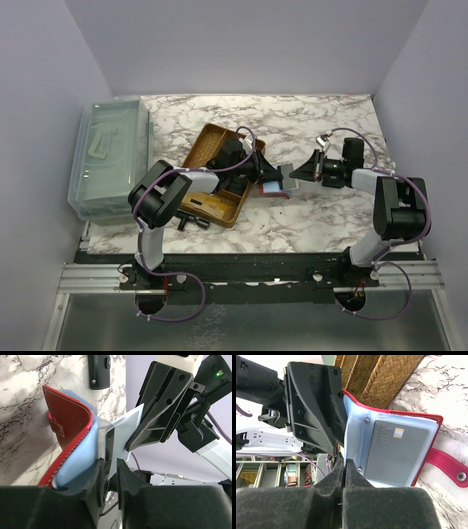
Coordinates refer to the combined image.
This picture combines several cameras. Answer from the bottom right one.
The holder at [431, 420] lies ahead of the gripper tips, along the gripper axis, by 2.2 cm.
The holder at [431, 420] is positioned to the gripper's right.
